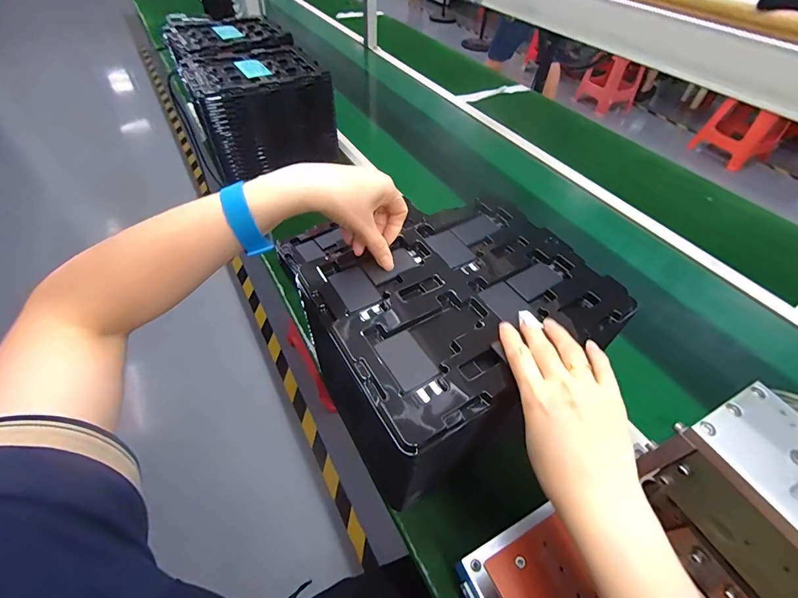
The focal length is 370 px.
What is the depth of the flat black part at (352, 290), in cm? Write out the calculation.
Opposite edges: (343, 271), (366, 307)
Real size ≈ 4.3 cm
Size in the image = sqrt((366 - 343)^2 + (307 - 271)^2) = 43 px
Depth = focal length * real size / size in the image = 370 * 4.3 / 43 = 37.0 cm
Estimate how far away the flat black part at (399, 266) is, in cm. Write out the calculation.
Opposite edges: (367, 276), (412, 256)
Real size ≈ 5.2 cm
Size in the image = sqrt((412 - 367)^2 + (276 - 256)^2) = 49 px
Depth = focal length * real size / size in the image = 370 * 5.2 / 49 = 39.3 cm
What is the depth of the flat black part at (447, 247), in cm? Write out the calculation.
Opposite edges: (436, 234), (465, 264)
Real size ≈ 4.7 cm
Size in the image = sqrt((465 - 436)^2 + (264 - 234)^2) = 42 px
Depth = focal length * real size / size in the image = 370 * 4.7 / 42 = 41.4 cm
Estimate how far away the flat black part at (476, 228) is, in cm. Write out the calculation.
Opposite edges: (461, 240), (499, 222)
Real size ≈ 5.1 cm
Size in the image = sqrt((499 - 461)^2 + (240 - 222)^2) = 42 px
Depth = focal length * real size / size in the image = 370 * 5.1 / 42 = 44.9 cm
